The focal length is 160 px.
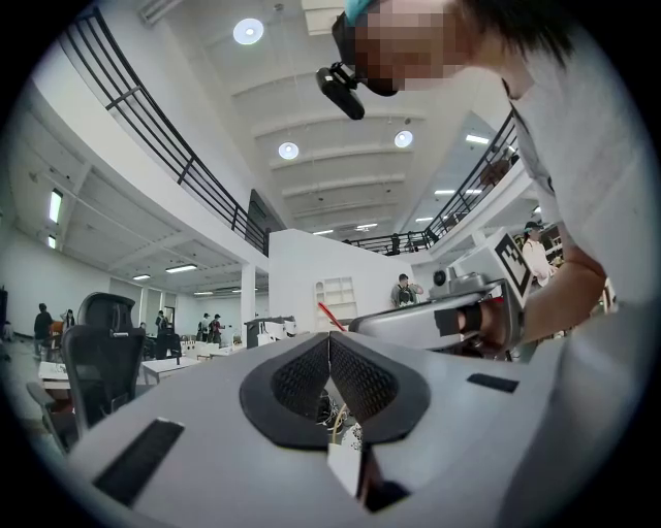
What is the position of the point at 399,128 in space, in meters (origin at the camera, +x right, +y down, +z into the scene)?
(2.173, -4.074, 3.717)

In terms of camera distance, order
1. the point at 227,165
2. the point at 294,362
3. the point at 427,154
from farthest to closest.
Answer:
the point at 427,154, the point at 227,165, the point at 294,362

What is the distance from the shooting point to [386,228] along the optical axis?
23.688 feet

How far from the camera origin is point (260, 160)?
408.8cm

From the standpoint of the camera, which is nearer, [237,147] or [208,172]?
[208,172]

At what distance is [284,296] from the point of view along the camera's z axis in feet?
11.964

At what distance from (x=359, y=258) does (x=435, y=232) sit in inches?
135.08

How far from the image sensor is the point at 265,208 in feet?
16.436

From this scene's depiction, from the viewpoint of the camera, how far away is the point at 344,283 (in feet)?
12.040

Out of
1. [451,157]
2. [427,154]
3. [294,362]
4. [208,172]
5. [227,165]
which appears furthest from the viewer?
[427,154]

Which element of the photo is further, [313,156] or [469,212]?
[313,156]

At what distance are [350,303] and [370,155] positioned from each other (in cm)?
475.0

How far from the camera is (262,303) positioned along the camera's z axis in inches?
182.88

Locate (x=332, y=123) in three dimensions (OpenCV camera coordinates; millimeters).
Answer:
(90, -3894, 3587)

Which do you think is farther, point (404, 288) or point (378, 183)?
point (378, 183)

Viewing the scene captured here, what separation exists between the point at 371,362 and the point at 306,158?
18.225ft

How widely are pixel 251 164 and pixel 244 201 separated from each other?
3.811ft

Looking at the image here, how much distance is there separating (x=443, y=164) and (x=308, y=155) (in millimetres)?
4216

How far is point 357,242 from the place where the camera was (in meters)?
5.176

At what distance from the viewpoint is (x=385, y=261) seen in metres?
3.847

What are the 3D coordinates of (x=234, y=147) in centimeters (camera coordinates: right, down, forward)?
(-231.0, -275.8, 299.6)

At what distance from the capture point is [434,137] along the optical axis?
3.354 m

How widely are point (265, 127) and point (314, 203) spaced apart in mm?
3168
